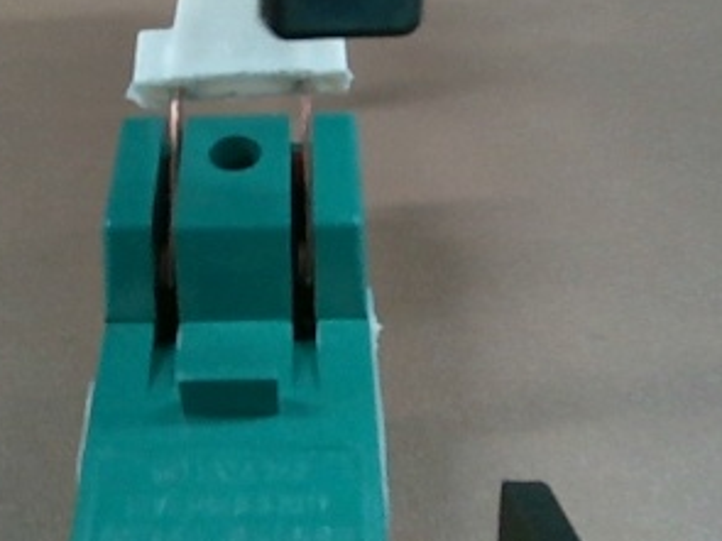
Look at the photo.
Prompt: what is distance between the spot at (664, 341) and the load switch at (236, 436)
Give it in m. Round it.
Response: It's about 0.10 m.

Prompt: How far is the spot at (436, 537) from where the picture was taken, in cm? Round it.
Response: That's 17 cm.

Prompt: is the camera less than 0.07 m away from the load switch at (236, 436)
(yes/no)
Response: No

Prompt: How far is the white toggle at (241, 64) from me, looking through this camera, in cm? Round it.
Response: Roughly 16 cm.

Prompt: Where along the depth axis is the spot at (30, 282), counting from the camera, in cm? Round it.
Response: Roughly 20 cm from the viewpoint.

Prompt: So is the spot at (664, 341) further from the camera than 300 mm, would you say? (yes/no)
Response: No

